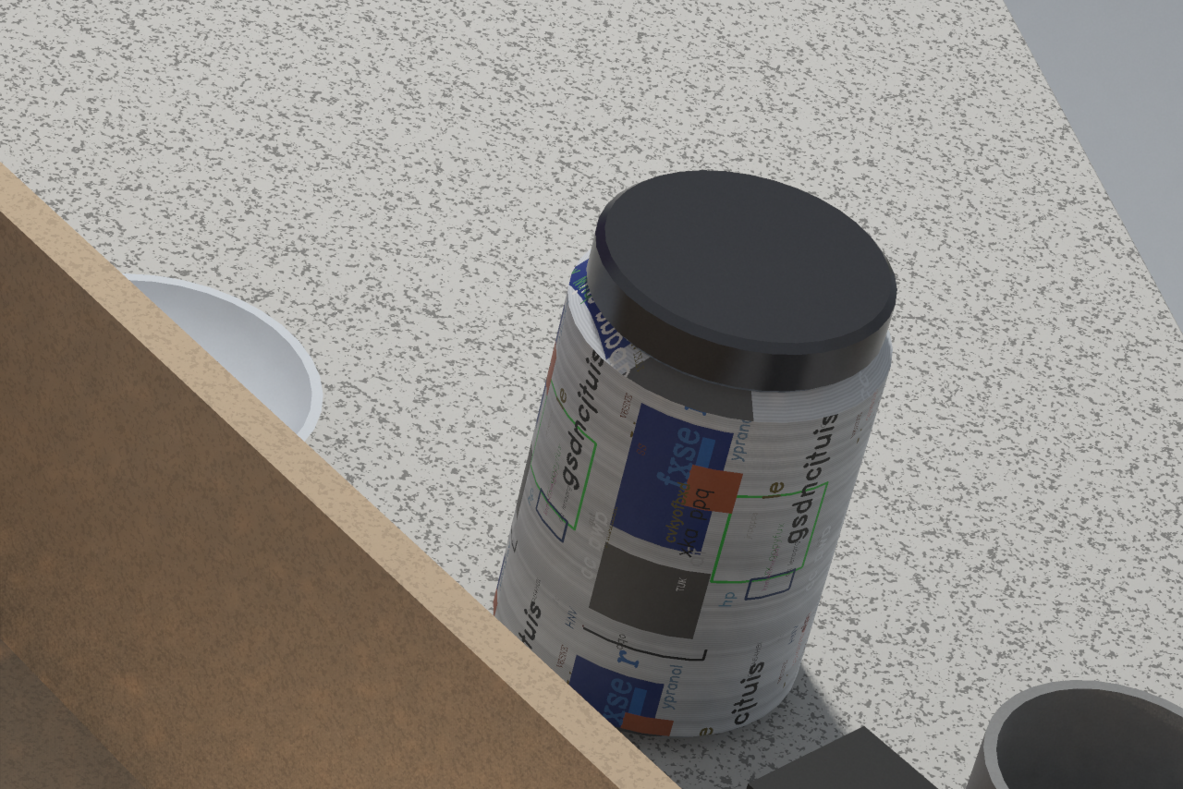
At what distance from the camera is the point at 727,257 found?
0.950 metres

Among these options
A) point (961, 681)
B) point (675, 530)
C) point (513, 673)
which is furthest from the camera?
point (961, 681)

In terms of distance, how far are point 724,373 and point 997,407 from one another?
23.7 centimetres

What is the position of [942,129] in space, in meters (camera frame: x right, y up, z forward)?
(0.114, 0.086, 1.268)

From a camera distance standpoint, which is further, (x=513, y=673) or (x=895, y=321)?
(x=895, y=321)

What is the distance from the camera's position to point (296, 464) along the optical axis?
86.3 cm

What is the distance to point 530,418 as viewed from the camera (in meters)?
1.099

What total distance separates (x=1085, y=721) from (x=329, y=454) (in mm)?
248

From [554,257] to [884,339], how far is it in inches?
8.85

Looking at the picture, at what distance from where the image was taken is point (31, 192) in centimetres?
92.6

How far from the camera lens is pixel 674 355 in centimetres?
93.0

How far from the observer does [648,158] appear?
1.219 m

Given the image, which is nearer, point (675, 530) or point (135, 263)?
point (675, 530)

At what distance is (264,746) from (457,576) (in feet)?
0.491

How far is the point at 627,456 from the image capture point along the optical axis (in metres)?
0.947

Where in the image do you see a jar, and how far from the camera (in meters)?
(697,449), 0.938 meters

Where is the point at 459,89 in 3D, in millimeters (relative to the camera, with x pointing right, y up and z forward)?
(-42, 96, 1230)

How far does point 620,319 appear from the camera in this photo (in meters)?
0.937
